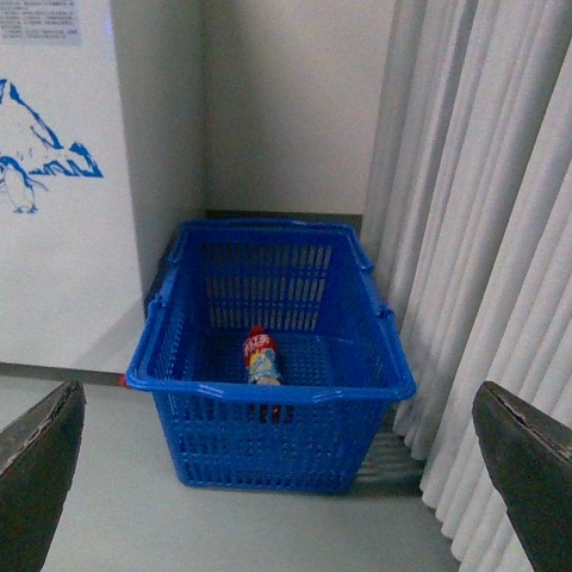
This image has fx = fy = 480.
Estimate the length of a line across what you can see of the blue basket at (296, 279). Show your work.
Physical size ≈ 33.2 cm
Opposite edges: (137, 348), (405, 361)
Size in the image = sqrt((405 - 137)^2 + (361 - 348)^2) = 268 px
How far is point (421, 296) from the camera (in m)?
0.711
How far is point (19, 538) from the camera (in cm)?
7.6
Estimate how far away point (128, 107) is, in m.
0.612
